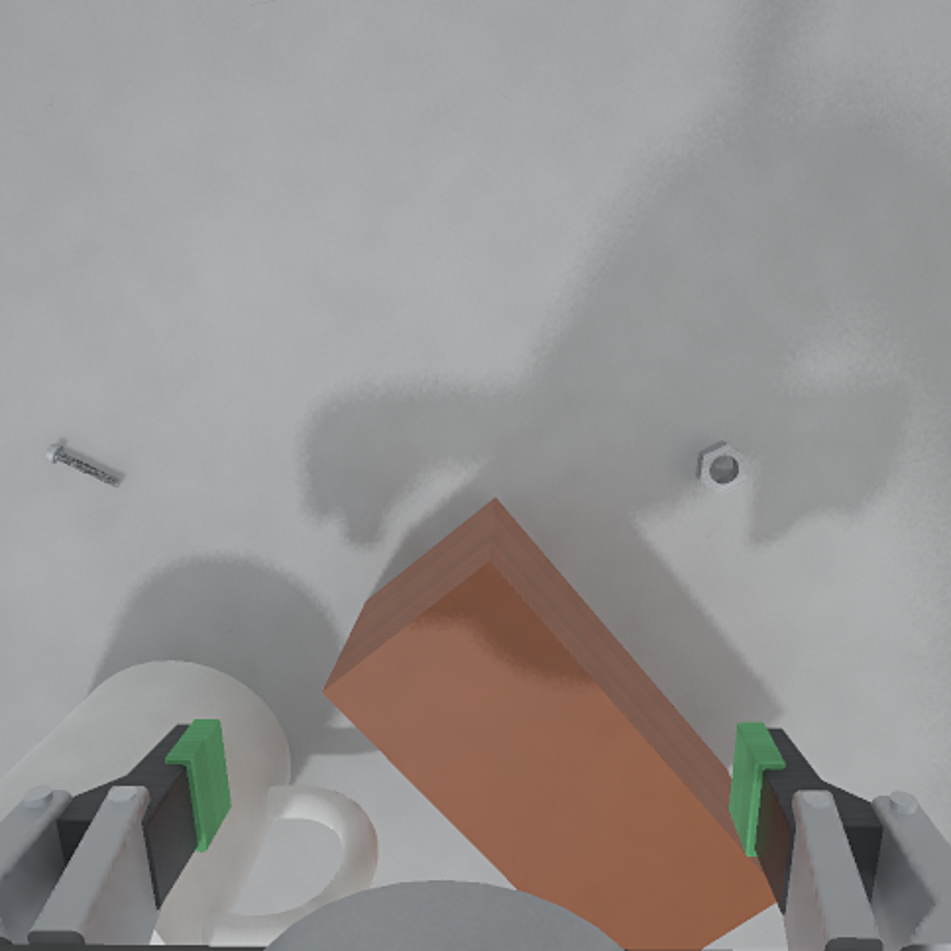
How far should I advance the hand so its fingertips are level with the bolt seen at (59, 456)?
approx. 8.0 cm
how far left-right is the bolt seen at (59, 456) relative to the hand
12.5 cm to the left
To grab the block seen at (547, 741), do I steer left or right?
right
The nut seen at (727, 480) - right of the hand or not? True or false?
true
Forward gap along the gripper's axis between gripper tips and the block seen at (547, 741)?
approx. 2.5 cm
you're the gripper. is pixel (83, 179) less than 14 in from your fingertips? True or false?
true
